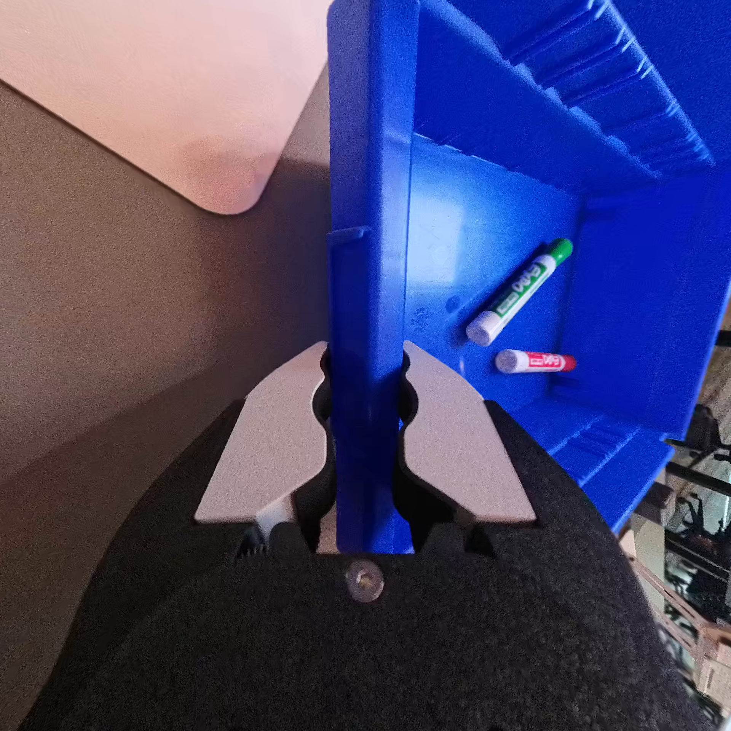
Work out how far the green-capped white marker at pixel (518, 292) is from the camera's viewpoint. 21.3 centimetres
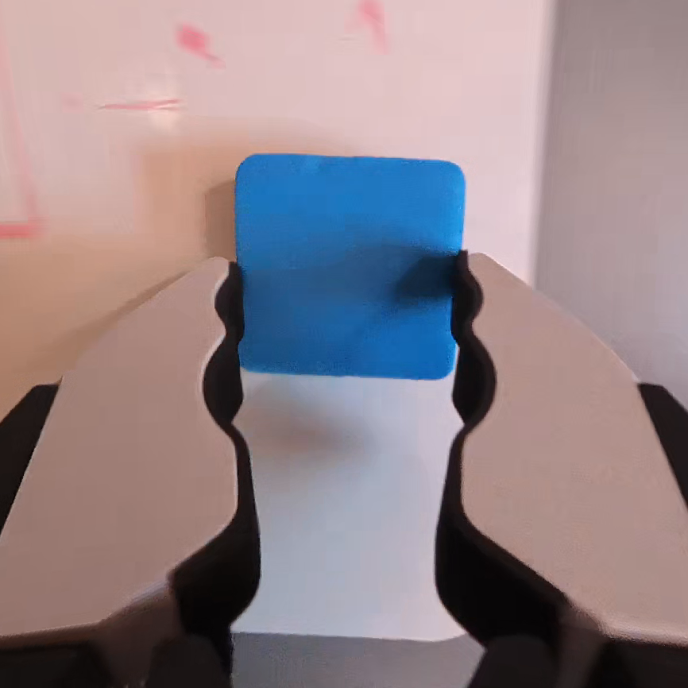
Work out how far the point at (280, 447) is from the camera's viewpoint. 17.4 centimetres
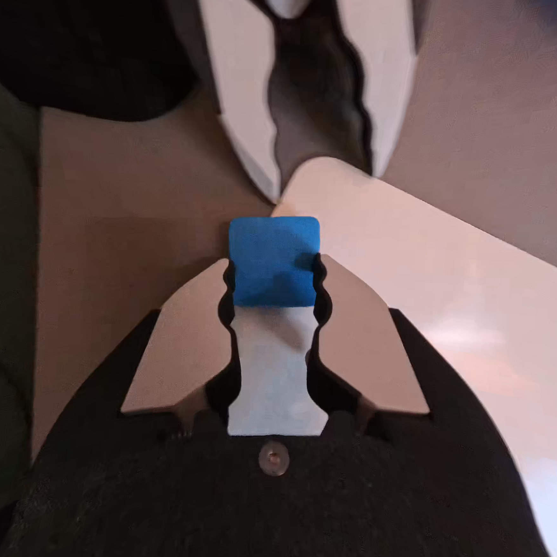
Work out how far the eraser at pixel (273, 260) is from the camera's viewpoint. 14.0 centimetres
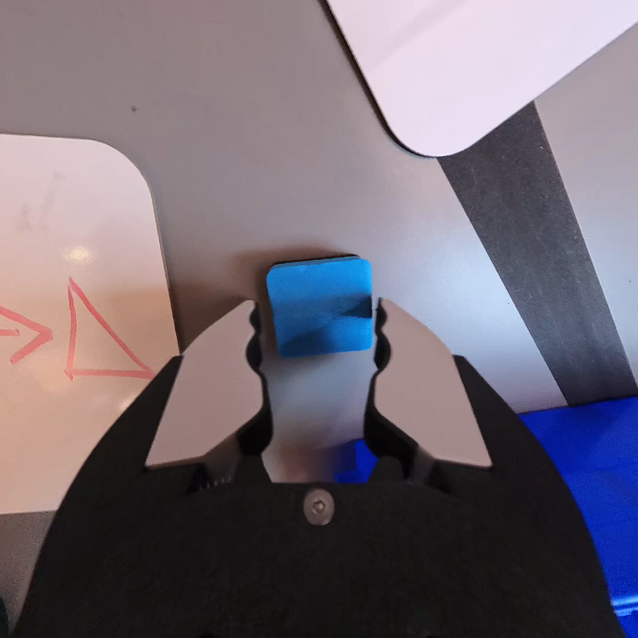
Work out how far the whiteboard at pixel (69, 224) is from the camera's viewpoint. 12.5 centimetres
